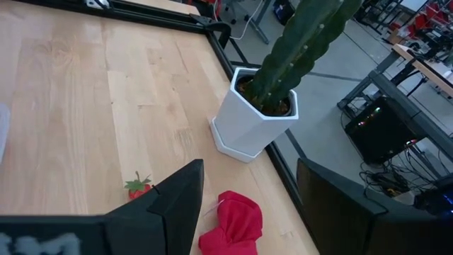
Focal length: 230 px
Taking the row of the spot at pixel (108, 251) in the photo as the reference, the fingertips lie above it.
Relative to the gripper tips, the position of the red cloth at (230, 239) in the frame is lower.
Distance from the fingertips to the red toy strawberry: 287 mm.
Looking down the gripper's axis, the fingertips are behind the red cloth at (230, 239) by 149 mm.
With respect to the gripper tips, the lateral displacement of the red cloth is 6 mm left.
